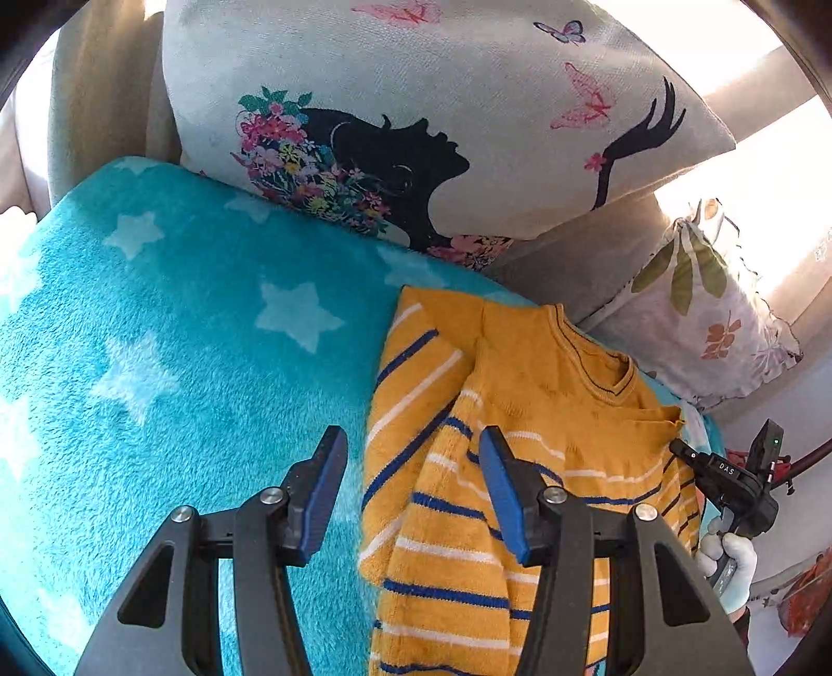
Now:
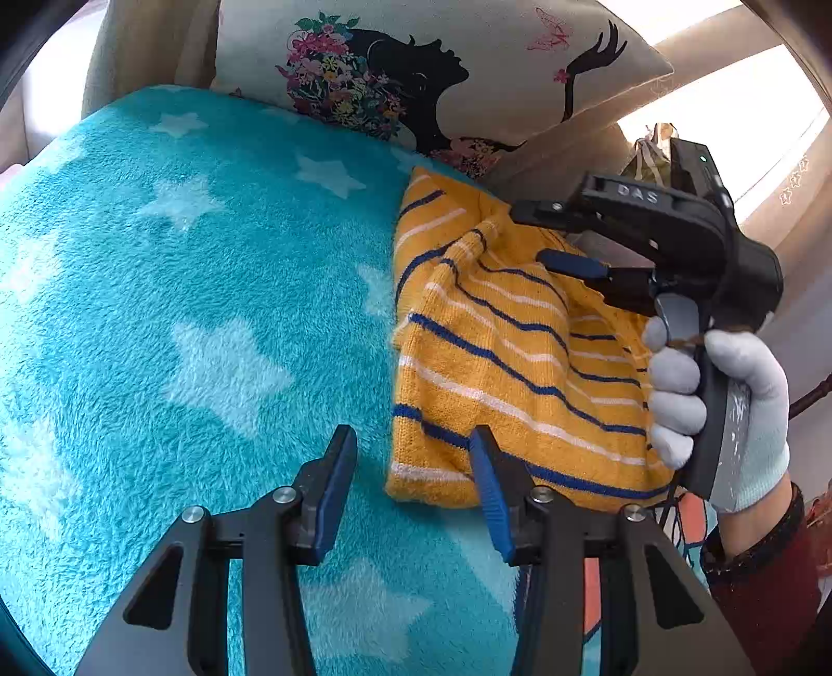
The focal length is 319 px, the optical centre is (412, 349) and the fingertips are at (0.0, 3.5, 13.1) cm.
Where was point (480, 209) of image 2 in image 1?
[482, 334]
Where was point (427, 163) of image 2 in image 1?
[422, 263]
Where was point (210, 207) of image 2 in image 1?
[164, 385]
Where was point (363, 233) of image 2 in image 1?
[332, 413]
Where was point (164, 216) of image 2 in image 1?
[118, 402]
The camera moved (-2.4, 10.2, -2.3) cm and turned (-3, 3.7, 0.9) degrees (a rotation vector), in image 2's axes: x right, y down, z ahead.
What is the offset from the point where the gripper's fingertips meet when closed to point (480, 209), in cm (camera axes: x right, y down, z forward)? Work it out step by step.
Match in image 1: (482, 334)
Lens distortion: too large to triangulate
Estimated depth: about 26.3 cm
Right of the camera: about 6.0 cm
Down from the camera: about -12.6 cm
Offset = (right, down, depth) - fingertips = (6.0, -12.6, 26.3) - (0.0, 3.5, 13.1) = (6.0, -16.1, 13.2) cm
Between the fingers? no
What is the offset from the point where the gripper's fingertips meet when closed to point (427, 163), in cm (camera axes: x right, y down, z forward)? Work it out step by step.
Match in image 1: (422, 263)
Lens distortion: too large to triangulate
Estimated depth: about 28.2 cm
Right of the camera: about 1.4 cm
Down from the camera: about -18.7 cm
Offset = (right, down, depth) - fingertips = (1.4, -18.7, 28.2) - (0.0, 3.5, 13.1) = (1.4, -22.2, 15.1) cm
Between the fingers? no
